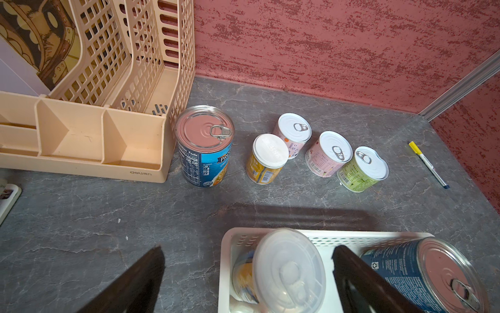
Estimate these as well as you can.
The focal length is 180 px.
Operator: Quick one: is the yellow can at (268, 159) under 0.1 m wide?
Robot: yes
